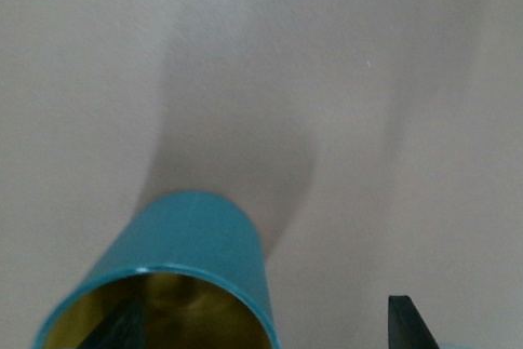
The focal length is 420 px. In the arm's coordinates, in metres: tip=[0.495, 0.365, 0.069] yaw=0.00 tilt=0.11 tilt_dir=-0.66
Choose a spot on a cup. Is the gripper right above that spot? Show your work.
Cup: at (210, 242)
Spot straight below the gripper: (265, 304)
Error right in the image: about -0.020 m
Error up in the image: about 0.029 m
Image right, in the arm's axes = (cos(yaw), sin(yaw)) = (cos(0.00), sin(0.00)) = (1.000, 0.000)
Image up, in the arm's axes = (-sin(yaw), cos(yaw)) = (0.000, 1.000)
Move = error right * image right + error up * image up = -0.020 * (1.000, 0.000) + 0.029 * (0.000, 1.000) = (-0.020, 0.029) m
Goal = tip + move = (0.495, 0.365) + (-0.020, 0.029) = (0.475, 0.394) m
Length of the move = sqrt((-0.020)^2 + 0.029^2) = 0.035 m
Lined up (within 0.02 m)? 0.035 >= 0.02, so no
